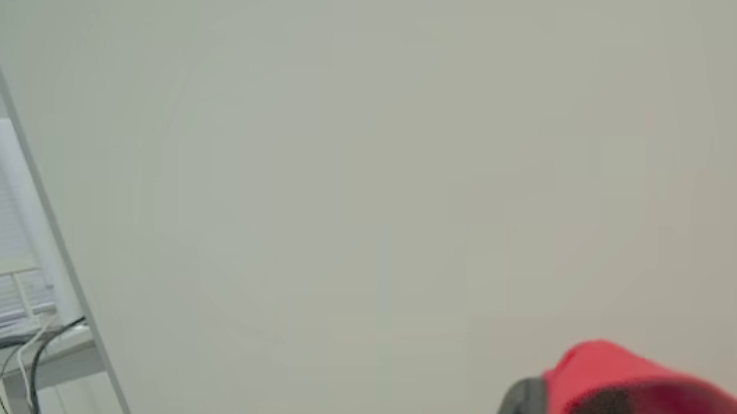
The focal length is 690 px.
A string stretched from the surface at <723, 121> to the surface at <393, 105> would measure nine inches.
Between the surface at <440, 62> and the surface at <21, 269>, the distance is ninety-two inches.
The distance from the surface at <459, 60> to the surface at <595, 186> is five inches.
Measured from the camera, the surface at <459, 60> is seventeen inches away.
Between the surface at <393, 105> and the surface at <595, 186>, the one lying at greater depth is the surface at <393, 105>.
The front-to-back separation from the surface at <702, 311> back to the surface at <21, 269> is eighty-five inches.
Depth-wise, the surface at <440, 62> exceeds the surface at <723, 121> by five inches.
